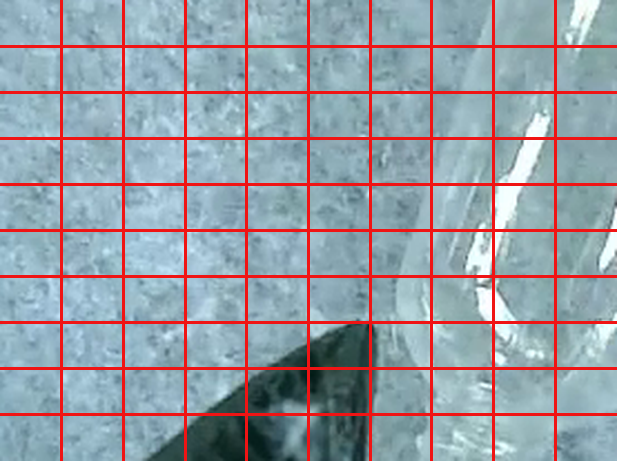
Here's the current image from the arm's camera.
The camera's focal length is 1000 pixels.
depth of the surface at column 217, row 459 About 10.3 cm
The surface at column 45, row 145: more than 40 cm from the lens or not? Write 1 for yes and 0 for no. 0
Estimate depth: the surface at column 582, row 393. About 17.1 cm
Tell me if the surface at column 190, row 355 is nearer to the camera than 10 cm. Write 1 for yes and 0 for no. 0
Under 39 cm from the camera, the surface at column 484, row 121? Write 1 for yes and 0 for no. 1
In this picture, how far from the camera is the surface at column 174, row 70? About 18.7 cm
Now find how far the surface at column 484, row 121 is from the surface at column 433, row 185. About 1.5 cm
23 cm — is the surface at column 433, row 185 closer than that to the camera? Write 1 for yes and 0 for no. 1
